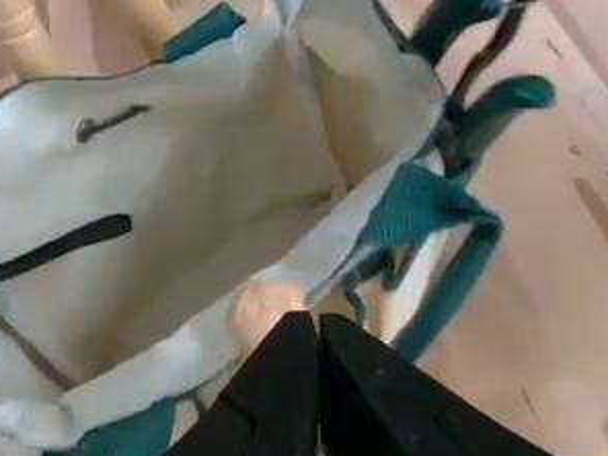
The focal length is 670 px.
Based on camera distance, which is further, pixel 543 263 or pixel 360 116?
pixel 543 263

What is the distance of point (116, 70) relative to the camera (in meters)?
0.444

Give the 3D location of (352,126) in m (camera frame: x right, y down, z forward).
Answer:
(0.016, -0.035, 0.232)

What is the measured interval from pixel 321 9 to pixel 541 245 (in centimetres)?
16.9

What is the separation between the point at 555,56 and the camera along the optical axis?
1.271 ft

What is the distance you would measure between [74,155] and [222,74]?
0.204 ft

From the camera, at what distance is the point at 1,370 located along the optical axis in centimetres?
20.5

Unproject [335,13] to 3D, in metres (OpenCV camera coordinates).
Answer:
(0.010, -0.074, 0.229)

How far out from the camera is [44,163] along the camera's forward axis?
235 mm

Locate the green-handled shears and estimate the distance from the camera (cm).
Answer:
[471, 21], 19.2 cm

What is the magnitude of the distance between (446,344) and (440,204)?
0.443 feet

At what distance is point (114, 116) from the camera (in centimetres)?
24.1

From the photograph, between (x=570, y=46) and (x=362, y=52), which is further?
(x=570, y=46)

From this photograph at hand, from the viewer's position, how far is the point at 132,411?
183 mm

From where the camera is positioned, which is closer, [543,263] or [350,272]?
[350,272]

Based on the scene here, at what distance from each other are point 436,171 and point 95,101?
0.406 feet

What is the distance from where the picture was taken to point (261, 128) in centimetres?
25.4

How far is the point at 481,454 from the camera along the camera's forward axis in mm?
62
